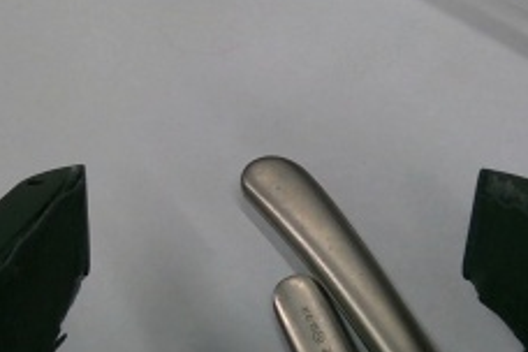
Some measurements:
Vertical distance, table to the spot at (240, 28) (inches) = 0
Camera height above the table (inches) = 5
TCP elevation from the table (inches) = 1
